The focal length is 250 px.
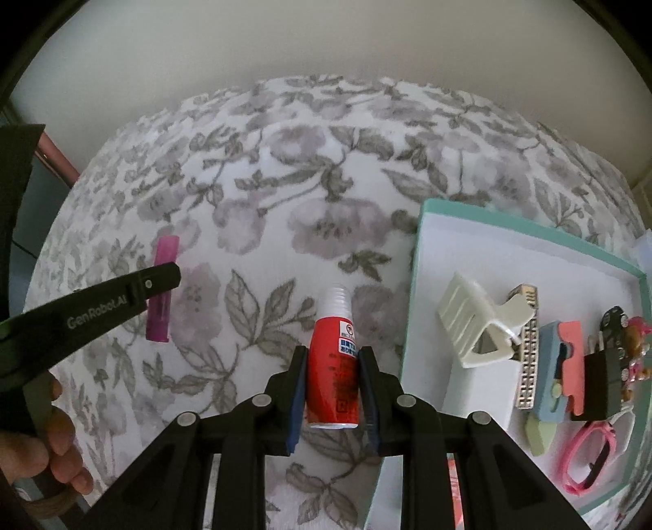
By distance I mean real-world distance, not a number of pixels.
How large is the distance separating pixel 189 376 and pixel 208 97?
1.570 feet

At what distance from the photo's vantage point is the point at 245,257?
0.19 metres

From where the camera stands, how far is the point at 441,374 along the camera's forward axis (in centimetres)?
14.0

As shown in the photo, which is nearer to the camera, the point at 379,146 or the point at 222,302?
the point at 222,302

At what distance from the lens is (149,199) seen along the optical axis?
225 millimetres

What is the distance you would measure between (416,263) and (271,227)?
118 mm

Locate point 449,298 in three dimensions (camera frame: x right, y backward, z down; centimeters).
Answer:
(7.1, -13.7, 0.7)

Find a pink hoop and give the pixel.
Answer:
(591, 461)

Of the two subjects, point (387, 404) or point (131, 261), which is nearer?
point (387, 404)

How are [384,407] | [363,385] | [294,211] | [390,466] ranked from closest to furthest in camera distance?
[384,407]
[363,385]
[390,466]
[294,211]

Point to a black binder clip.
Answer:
[603, 383]

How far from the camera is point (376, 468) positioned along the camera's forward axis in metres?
0.13

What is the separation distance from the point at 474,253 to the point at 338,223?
0.11 metres

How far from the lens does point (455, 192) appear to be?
0.607 ft

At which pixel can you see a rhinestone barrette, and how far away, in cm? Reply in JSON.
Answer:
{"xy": [528, 347], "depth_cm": 11.7}

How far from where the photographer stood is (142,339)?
0.586 feet

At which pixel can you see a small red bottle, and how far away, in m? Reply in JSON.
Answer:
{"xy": [333, 367], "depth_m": 0.109}

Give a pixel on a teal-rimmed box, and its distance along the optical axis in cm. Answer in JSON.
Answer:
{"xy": [412, 294], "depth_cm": 13.1}

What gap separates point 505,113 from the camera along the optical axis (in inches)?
8.73

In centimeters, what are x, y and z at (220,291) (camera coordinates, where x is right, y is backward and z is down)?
(-8.6, -18.3, 0.3)

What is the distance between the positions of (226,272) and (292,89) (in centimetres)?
29.5

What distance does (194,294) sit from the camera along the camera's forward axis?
0.19 meters
